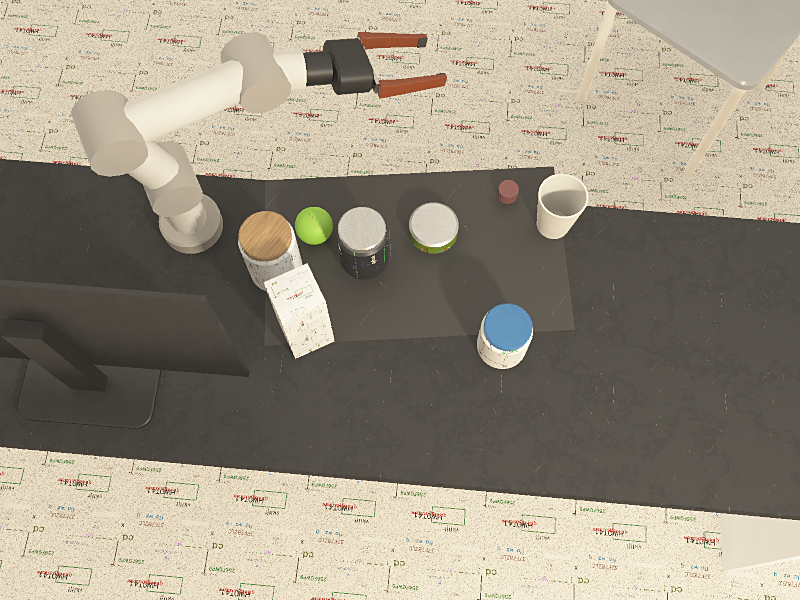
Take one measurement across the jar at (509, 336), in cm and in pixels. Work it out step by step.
Real size ~ 7.8 cm
Opposite edges: (480, 327), (528, 343)
Apparent size = sqrt((528 - 480)**2 + (343 - 327)**2) = 51 px
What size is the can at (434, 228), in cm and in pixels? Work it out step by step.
Real size ~ 9.0 cm
Opposite edges: (434, 202), (434, 253)
Apparent size = 253 - 202 = 51 px
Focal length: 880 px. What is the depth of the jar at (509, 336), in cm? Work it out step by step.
Distance from the camera = focal length * real size / apparent size = 880 * 7.8 / 51 = 134.6 cm
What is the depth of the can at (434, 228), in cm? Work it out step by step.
Distance from the camera = focal length * real size / apparent size = 880 * 9.0 / 51 = 155.3 cm
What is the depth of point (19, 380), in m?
1.45
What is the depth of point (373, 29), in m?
2.72
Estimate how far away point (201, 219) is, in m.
1.49
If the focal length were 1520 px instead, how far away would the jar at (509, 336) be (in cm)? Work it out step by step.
Distance from the camera = focal length * real size / apparent size = 1520 * 7.8 / 51 = 232.5 cm
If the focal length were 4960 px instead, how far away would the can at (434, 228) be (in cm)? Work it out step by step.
Distance from the camera = focal length * real size / apparent size = 4960 * 9.0 / 51 = 875.3 cm
